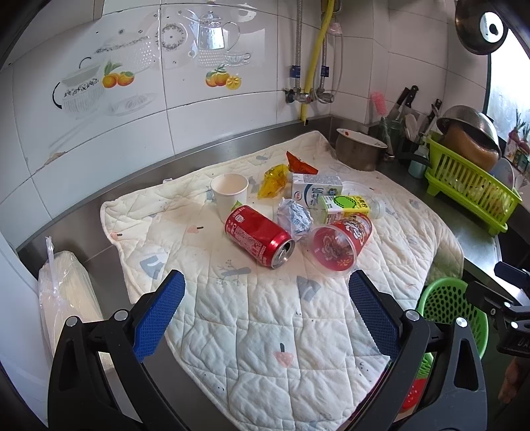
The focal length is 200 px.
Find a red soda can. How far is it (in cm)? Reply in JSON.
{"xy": [251, 229], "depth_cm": 31.6}
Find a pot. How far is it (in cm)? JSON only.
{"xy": [357, 150], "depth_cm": 56.9}
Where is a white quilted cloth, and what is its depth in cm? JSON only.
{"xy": [278, 346], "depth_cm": 22.6}
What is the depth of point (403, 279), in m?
0.295
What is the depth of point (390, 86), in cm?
67.1
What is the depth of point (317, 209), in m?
0.408
